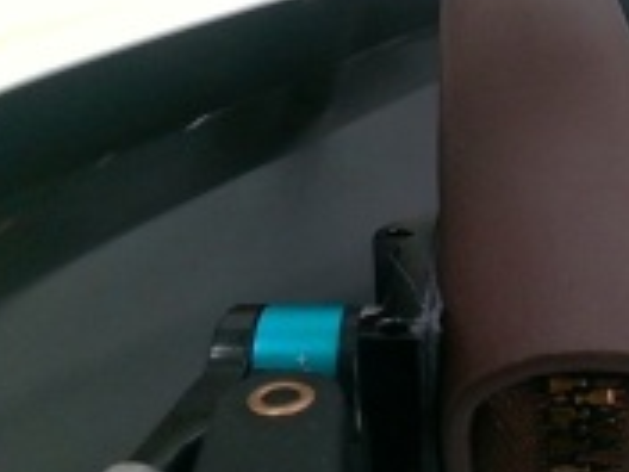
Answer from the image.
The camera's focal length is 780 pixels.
Question: i need the depth for the point at [391, 169]
[meters] A rough figure will do.
Answer: About 0.21 metres

Question: Distance of the point at [391, 169] relative to the point at [180, 309], in meters? A rough figure will do.
Answer: About 0.07 metres

Question: Is the point at [212, 109] nearer than 0.3 metres to the camera or not? Answer yes or no.
Answer: Yes

Question: the point at [112, 33] vs the point at [180, 309], which is further away
Answer: The point at [112, 33]

Question: Assess if the point at [394, 362] is at a larger distance from the camera than the point at [194, 320]. Answer yes or no.
Answer: No

Question: Quick one: depth of the point at [380, 387], in meters? A rough figure will do.
Answer: About 0.08 metres

Question: How far do you reckon the point at [394, 362] is from the point at [112, 33], in meters? A rough figure will do.
Answer: About 0.18 metres

